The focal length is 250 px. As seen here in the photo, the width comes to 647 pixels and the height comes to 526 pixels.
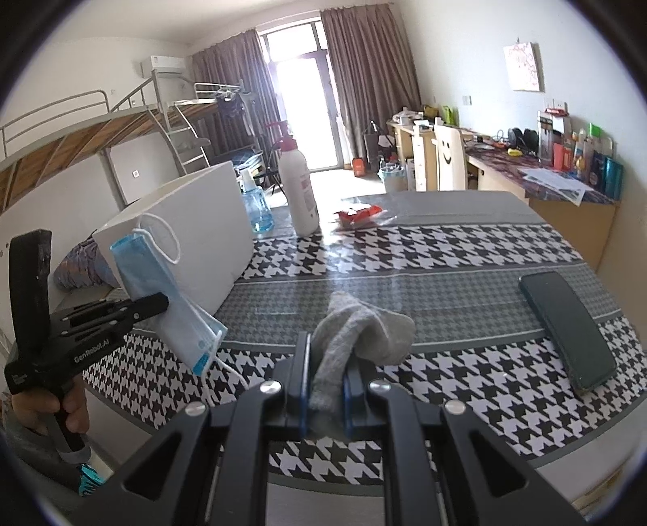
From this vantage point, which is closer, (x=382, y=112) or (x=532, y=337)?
(x=532, y=337)

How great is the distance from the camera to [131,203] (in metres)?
2.08

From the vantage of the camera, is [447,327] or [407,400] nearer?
[407,400]

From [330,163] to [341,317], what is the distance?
4.04 meters

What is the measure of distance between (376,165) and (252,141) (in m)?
1.88

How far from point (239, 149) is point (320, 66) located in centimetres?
184.3

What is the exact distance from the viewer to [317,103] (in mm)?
3141

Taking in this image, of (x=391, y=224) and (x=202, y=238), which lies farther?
(x=391, y=224)

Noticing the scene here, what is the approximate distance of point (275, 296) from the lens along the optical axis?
310 mm

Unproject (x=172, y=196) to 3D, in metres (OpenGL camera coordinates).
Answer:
(-0.164, 0.086, -0.222)

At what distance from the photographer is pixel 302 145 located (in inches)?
140.68

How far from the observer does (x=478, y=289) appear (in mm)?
247

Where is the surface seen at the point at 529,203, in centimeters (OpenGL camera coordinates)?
(53.8, 19.0, -46.1)

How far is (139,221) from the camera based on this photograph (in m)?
0.19

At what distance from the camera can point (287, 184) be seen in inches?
14.81

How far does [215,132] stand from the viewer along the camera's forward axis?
3.33 meters

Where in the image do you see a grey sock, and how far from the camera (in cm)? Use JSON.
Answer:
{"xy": [360, 336], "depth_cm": 10.3}

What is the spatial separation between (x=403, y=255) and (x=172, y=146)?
6.432 feet
